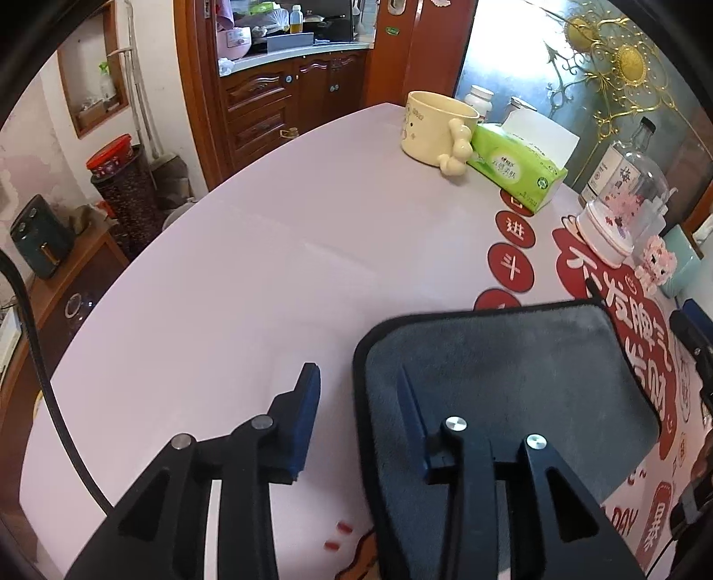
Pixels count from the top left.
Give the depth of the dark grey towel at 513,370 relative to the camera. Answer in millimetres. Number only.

169

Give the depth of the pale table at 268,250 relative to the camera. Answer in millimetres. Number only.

215

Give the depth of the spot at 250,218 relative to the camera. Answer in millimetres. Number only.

234

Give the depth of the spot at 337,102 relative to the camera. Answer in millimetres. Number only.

1404

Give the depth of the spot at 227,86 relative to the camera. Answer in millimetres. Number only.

731

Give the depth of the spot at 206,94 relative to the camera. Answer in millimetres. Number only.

640

